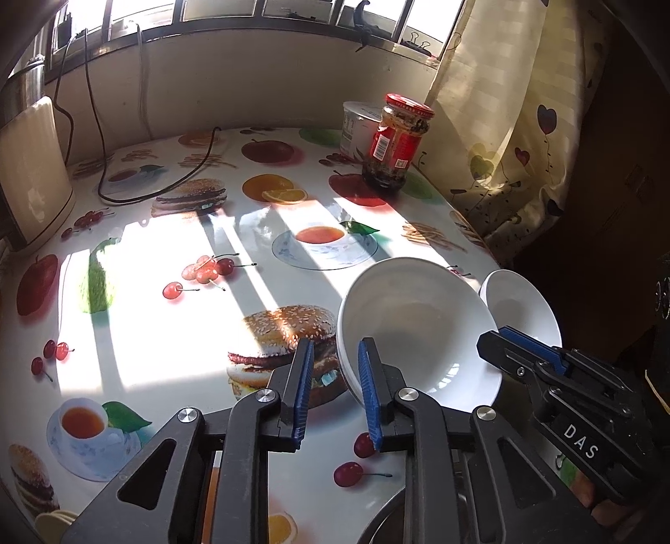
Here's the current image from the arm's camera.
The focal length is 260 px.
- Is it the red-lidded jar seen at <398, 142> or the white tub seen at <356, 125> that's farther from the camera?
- The white tub is further.
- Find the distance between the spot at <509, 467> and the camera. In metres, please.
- It's about 0.043 metres away.
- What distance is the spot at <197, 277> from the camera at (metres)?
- 0.202 metres from the camera.
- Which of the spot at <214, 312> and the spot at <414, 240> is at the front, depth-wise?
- It's the spot at <214, 312>.
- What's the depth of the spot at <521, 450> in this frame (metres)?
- The spot at <521, 450> sits about 0.044 metres away.
